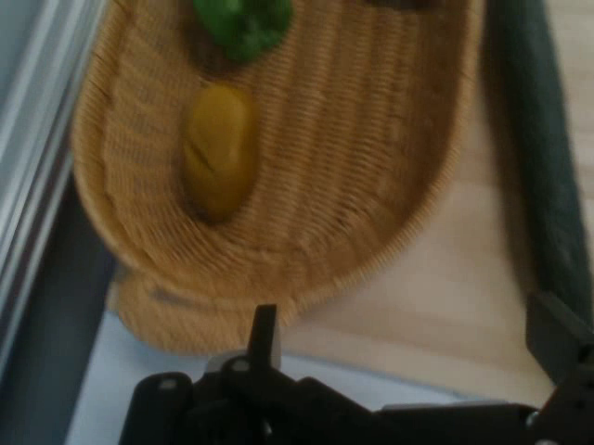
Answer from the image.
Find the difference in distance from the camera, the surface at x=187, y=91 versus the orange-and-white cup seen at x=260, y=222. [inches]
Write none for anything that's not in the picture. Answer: none
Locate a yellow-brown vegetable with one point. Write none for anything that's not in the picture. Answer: x=221, y=153
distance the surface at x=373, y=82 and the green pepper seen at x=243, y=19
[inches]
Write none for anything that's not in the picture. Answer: 4.2 in
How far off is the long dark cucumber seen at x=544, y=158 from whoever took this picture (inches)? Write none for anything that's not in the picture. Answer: 14.3 in
